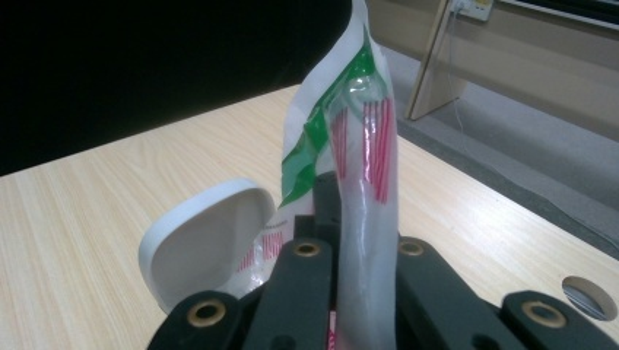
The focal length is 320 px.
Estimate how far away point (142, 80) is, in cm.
70.2
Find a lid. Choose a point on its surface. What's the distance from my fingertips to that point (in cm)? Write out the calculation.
Where the fingertips would meet: at (333, 199), depth ≈ 11.2 cm
Lid: at (205, 234), depth ≈ 15.4 cm
Ahead = object depth - fingertip depth = 15.4 - 11.2 = 4.2 cm
Right of the fingertips ≈ -5.9 cm
Down from the fingertips ≈ 2.0 cm
Distance = √(ahead² + right² + down²) = √(4.2² + (-5.9)² + 2.0²) = 7.5 cm
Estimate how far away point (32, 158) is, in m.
0.643
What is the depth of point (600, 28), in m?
1.062
